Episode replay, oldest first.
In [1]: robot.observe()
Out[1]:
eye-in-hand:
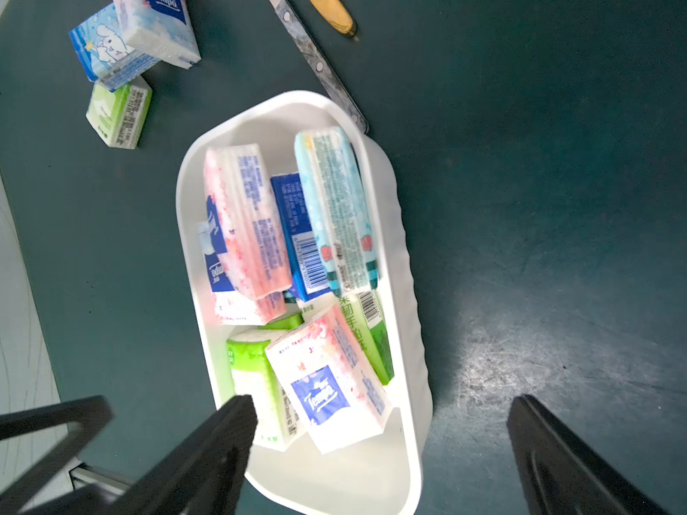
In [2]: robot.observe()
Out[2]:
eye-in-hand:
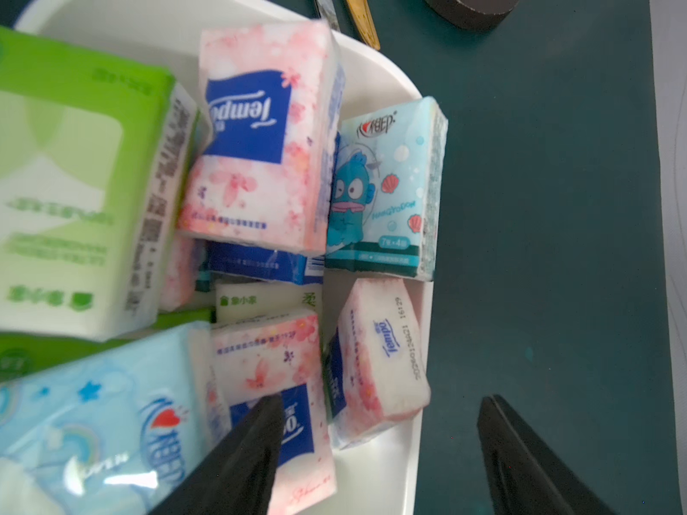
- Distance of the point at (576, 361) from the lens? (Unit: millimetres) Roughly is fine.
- 254 mm
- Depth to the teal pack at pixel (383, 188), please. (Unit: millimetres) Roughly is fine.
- 130 mm
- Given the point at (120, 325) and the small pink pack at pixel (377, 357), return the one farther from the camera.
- The small pink pack at pixel (377, 357)
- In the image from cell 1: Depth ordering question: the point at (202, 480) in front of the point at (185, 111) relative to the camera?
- Yes
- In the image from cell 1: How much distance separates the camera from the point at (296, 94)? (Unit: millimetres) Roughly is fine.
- 161 mm
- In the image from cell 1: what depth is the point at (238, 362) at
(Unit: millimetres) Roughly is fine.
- 232 mm
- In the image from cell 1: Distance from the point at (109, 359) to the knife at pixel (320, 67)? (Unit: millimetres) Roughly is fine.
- 514 mm
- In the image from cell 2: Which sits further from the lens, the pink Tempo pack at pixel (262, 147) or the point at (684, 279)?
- The point at (684, 279)
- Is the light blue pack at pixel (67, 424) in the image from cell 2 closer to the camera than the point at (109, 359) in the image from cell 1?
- Yes
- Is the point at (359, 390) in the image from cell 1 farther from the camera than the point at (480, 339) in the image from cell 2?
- No
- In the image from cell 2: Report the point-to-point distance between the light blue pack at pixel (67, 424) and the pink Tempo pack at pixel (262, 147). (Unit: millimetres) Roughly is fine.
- 91 mm
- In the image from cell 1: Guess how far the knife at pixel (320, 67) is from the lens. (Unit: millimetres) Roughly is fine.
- 216 mm
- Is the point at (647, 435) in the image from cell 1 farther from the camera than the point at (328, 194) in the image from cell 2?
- Yes
